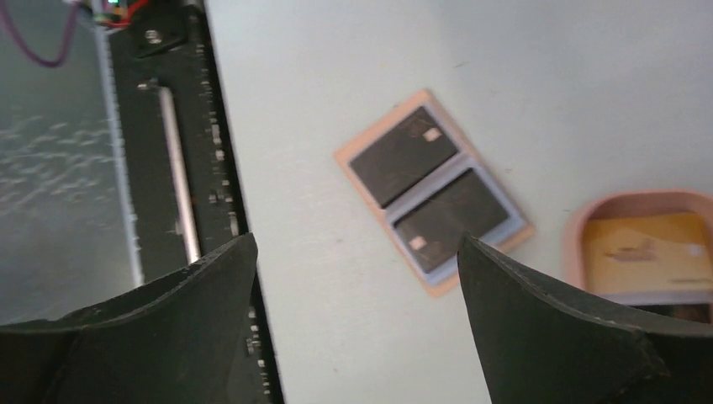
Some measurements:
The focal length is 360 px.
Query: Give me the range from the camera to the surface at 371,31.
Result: Roughly 13.8 inches.
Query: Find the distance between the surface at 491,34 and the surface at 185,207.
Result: Roughly 13.5 inches.
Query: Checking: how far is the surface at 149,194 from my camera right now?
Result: Roughly 15.2 inches.
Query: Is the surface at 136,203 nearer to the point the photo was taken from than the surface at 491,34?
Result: No.
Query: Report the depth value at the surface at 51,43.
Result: Roughly 17.4 inches.
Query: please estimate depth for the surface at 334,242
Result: Roughly 13.4 inches.
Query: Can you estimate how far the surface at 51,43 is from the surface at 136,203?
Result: Roughly 9.6 inches.
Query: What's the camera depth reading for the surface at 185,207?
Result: Roughly 14.8 inches.
